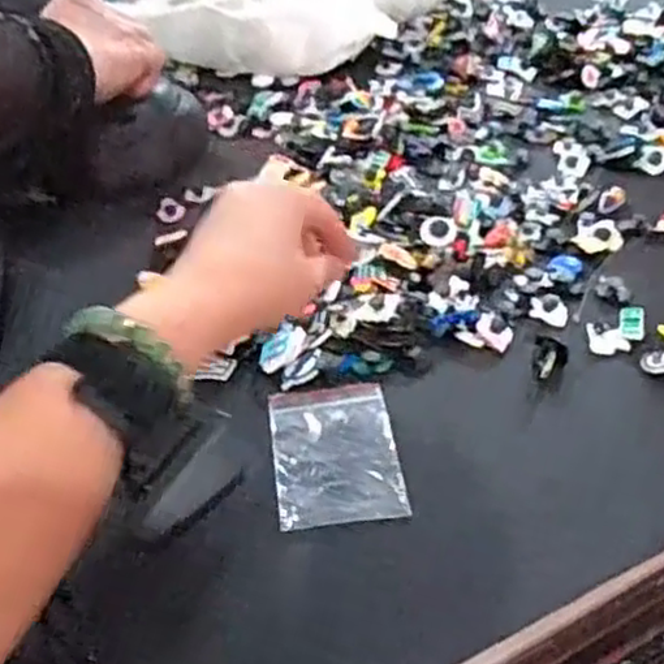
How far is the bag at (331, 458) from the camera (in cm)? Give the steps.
Endpoints: (333, 387), (349, 525)
True span ~ 8.2 cm
Span in the image = sqrt((349 - 333)**2 + (525 - 387)**2) = 139 px
Focal length ~ 860 px
Distance = focal length * true span / span in the image = 860 * 8.2 / 139 = 50.7 cm
